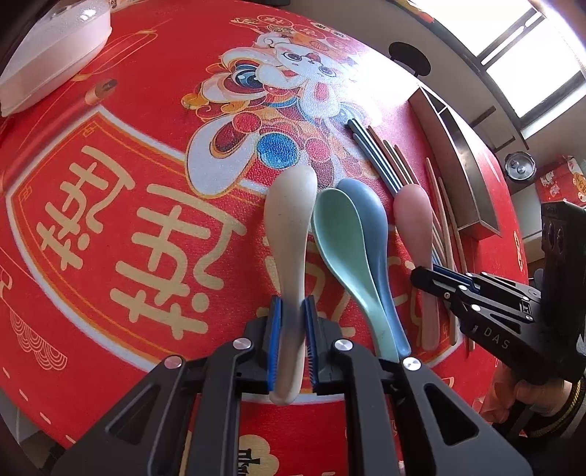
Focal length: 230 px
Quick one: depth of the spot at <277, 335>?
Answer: 89 millimetres.
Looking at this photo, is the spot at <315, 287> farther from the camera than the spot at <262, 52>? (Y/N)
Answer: N.
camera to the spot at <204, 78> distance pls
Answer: 169 millimetres.
